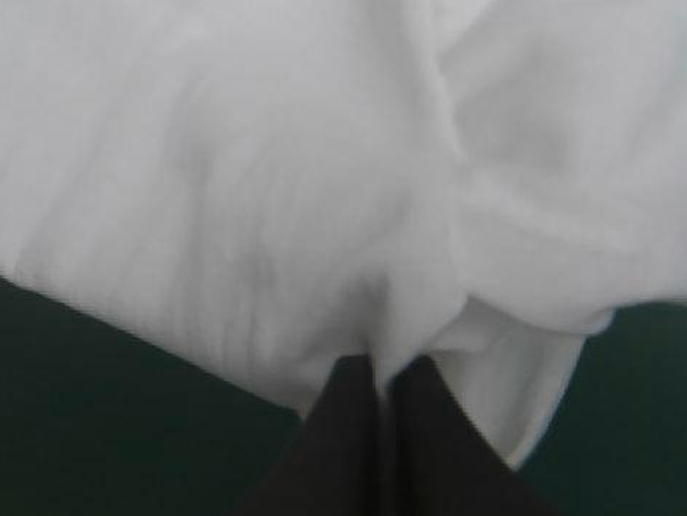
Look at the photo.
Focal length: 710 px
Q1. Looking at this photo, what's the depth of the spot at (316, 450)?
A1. The range from the camera to the spot at (316, 450) is 90 millimetres.

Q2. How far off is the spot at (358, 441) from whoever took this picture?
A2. The spot at (358, 441) lies at roughly 93 millimetres from the camera.

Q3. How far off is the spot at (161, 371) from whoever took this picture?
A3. In this image, the depth of the spot at (161, 371) is roughly 242 millimetres.

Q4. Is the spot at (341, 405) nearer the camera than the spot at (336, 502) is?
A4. No

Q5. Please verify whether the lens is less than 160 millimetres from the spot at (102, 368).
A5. No

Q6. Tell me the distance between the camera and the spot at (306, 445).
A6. The distance from the camera to the spot at (306, 445) is 91 millimetres.

